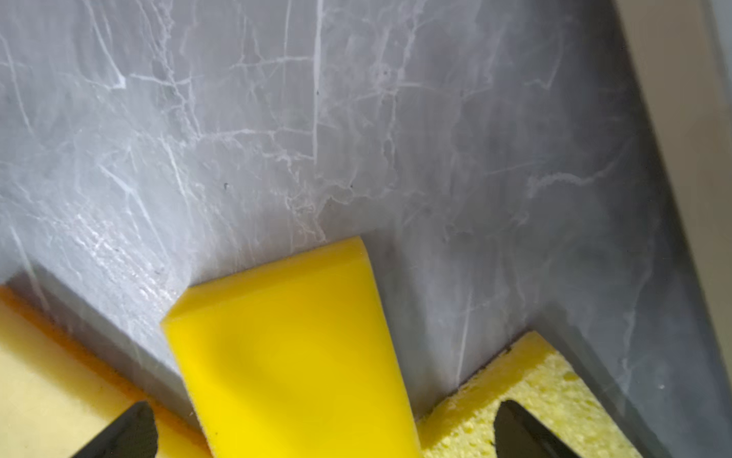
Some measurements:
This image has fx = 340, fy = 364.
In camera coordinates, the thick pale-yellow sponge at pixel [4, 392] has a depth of 11 centimeters.
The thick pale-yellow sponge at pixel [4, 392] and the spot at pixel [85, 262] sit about 5 centimeters from each other.
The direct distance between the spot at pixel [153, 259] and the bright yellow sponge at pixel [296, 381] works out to 7 centimeters.
